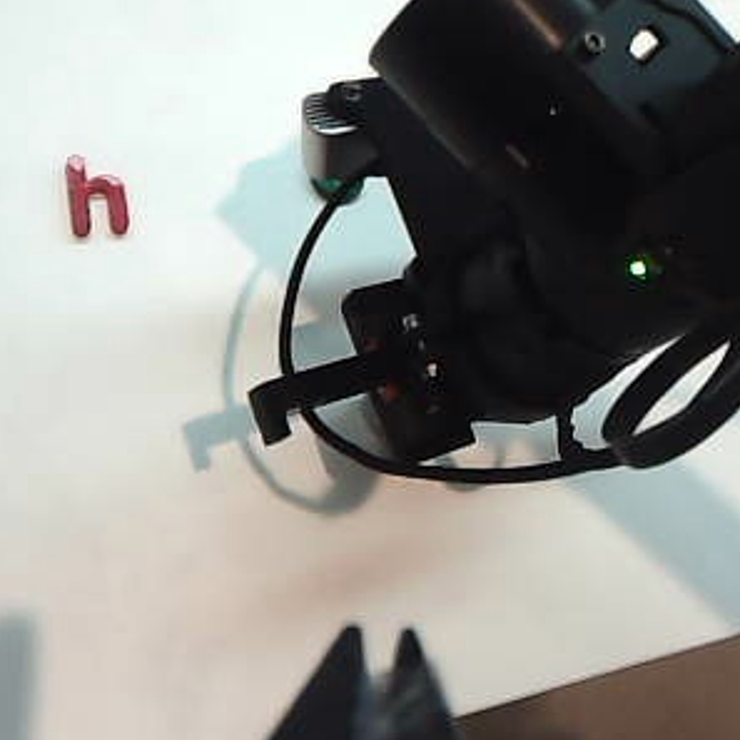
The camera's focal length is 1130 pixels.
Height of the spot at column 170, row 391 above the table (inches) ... 0.0
